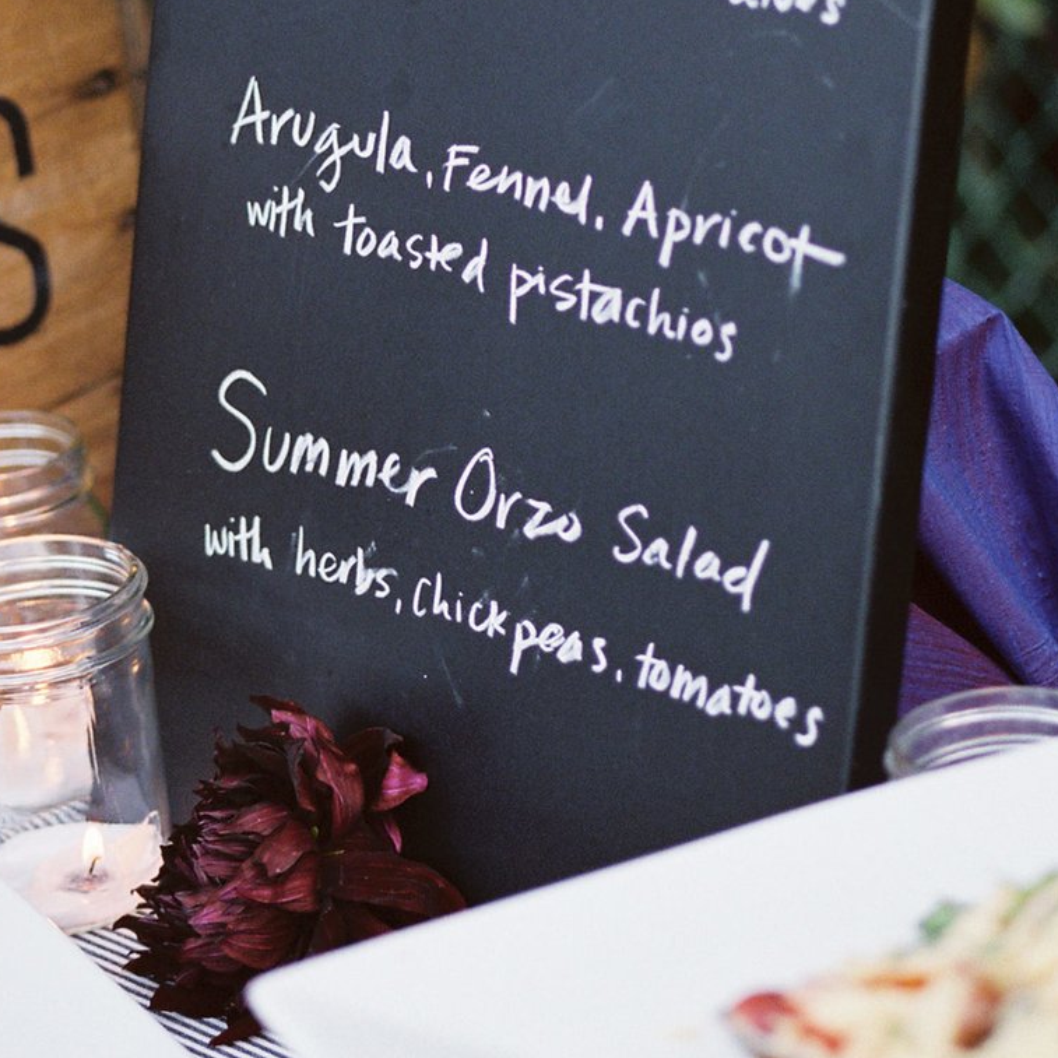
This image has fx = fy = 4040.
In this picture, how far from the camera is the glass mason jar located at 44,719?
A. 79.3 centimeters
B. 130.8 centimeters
B
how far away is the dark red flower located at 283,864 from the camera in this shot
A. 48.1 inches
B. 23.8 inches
A
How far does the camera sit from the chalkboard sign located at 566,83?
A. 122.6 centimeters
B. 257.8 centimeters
A
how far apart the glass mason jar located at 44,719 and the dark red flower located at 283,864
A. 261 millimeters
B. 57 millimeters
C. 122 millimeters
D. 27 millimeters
C
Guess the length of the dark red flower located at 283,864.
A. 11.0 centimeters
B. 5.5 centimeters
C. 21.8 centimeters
A
